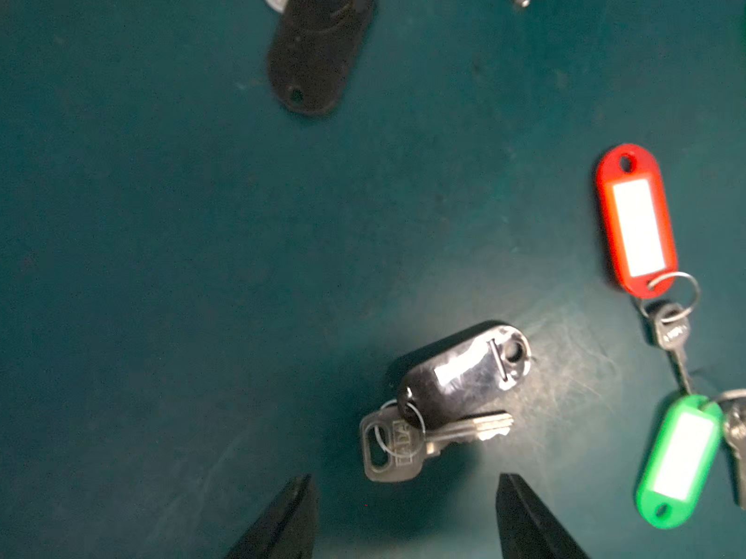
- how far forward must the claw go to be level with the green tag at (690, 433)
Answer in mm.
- 15 millimeters
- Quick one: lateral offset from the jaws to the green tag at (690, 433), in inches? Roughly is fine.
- 4 inches right
